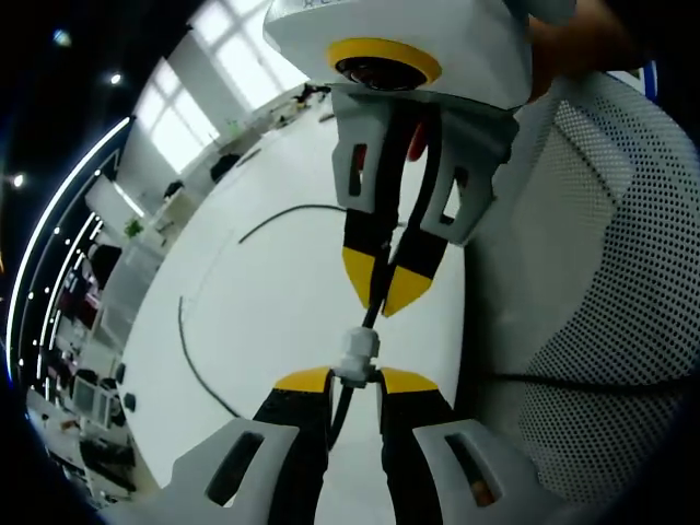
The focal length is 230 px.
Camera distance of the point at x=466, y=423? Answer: Depth: 5.4 cm.
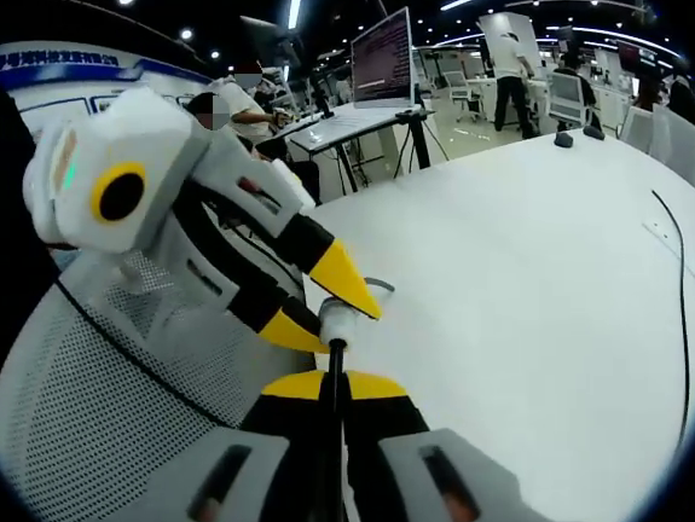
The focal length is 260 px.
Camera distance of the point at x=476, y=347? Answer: Depth: 21.2 cm.
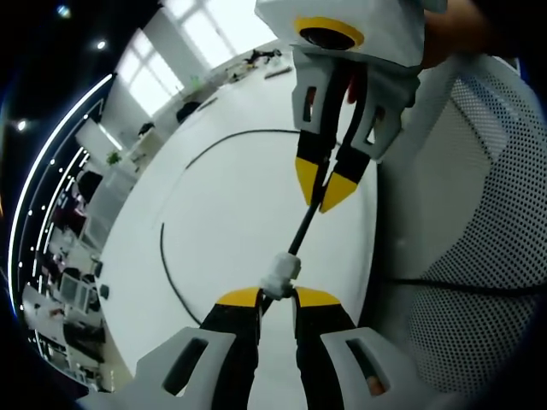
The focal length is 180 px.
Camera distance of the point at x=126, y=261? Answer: Depth: 44.0 cm.
